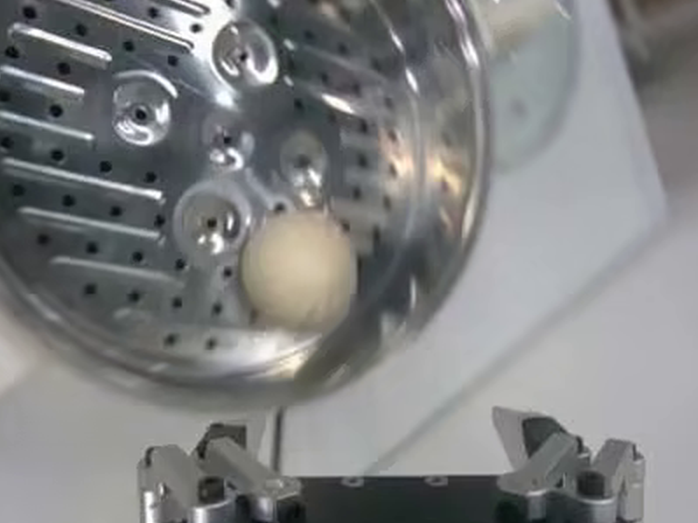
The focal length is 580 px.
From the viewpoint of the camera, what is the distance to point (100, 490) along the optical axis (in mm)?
455

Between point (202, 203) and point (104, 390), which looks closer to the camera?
point (202, 203)

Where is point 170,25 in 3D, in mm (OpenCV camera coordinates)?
(-109, -144, 359)

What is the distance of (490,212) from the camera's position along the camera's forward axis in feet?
1.97

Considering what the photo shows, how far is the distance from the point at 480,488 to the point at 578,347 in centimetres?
56.9

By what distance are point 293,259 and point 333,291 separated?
30mm

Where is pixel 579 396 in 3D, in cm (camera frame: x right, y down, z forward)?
(24.5, 14.2, 59.9)

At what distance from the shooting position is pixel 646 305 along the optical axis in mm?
704

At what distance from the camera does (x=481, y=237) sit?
23.62 inches

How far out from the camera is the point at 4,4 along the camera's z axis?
0.31 meters

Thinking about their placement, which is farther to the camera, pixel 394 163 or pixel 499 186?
pixel 499 186

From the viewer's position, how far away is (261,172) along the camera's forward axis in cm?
38.5

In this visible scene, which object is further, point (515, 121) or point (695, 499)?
point (515, 121)

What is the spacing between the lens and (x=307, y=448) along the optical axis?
0.53m

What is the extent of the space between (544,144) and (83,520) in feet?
1.85

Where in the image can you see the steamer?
[53, 151]

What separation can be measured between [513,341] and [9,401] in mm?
480

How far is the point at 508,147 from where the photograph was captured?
0.60 m
